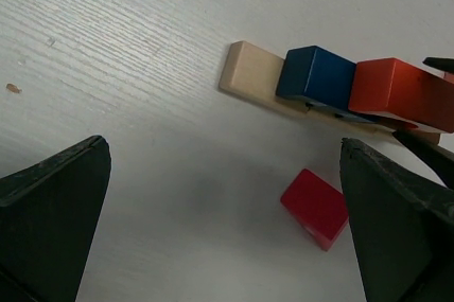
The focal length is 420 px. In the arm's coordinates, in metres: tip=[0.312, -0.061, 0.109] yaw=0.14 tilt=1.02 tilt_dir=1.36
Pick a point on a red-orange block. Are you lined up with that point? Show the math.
Red-orange block: at (390, 88)
Spot straight below the gripper: (143, 136)
Gap right in the image ~ 0.110 m
Gap up in the image ~ 0.027 m
Image right, in the arm's axes = (cos(yaw), sin(yaw)) = (cos(0.14), sin(0.14)) = (0.990, 0.140)
Image up, in the arm's axes = (-sin(yaw), cos(yaw)) = (-0.140, 0.990)
Move = gap right * image right + gap up * image up = 0.110 * (0.990, 0.140) + 0.027 * (-0.140, 0.990) = (0.105, 0.042) m
Goal = tip + move = (0.312, -0.061) + (0.105, 0.042) = (0.417, -0.019) m
Distance to move = sqrt(0.105**2 + 0.042**2) = 0.113 m
Lined up (within 0.02 m)? 0.113 >= 0.02, so no
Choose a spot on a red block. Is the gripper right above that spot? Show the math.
Red block: at (311, 199)
Spot straight below the gripper: (143, 136)
Gap right in the image ~ 0.109 m
Gap up in the image ~ -0.043 m
Image right, in the arm's axes = (cos(yaw), sin(yaw)) = (cos(0.14), sin(0.14)) = (0.990, 0.140)
Image up, in the arm's axes = (-sin(yaw), cos(yaw)) = (-0.140, 0.990)
Move = gap right * image right + gap up * image up = 0.109 * (0.990, 0.140) + (-0.043) * (-0.140, 0.990) = (0.114, -0.027) m
Goal = tip + move = (0.312, -0.061) + (0.114, -0.027) = (0.426, -0.088) m
Distance to move = sqrt(0.114**2 + (-0.027)**2) = 0.117 m
Lined up (within 0.02 m)? 0.117 >= 0.02, so no
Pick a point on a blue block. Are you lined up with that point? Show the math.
Blue block: at (315, 77)
Spot straight below the gripper: (143, 136)
Gap right in the image ~ 0.084 m
Gap up in the image ~ 0.034 m
Image right, in the arm's axes = (cos(yaw), sin(yaw)) = (cos(0.14), sin(0.14)) = (0.990, 0.140)
Image up, in the arm's axes = (-sin(yaw), cos(yaw)) = (-0.140, 0.990)
Move = gap right * image right + gap up * image up = 0.084 * (0.990, 0.140) + 0.034 * (-0.140, 0.990) = (0.078, 0.045) m
Goal = tip + move = (0.312, -0.061) + (0.078, 0.045) = (0.390, -0.016) m
Distance to move = sqrt(0.078**2 + 0.045**2) = 0.090 m
Lined up (within 0.02 m)? 0.090 >= 0.02, so no
